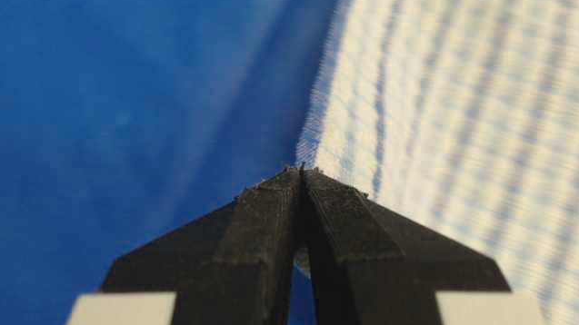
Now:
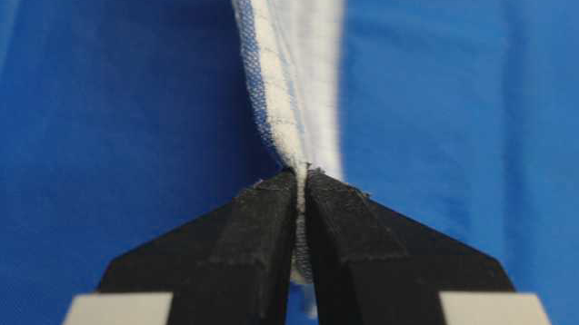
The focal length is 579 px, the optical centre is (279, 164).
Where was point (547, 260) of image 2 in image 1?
out of view
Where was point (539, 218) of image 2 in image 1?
out of view
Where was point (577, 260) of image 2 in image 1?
out of view
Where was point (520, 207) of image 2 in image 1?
out of view
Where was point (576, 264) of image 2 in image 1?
out of view
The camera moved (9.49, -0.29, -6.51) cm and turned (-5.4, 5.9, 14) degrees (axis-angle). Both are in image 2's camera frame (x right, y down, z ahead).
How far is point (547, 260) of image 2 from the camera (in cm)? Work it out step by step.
In image 1: out of view, so can't triangulate
Depth by eye ≈ 28.6 cm
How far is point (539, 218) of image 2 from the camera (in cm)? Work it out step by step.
In image 1: out of view, so can't triangulate
Depth by eye ≈ 29.2 cm
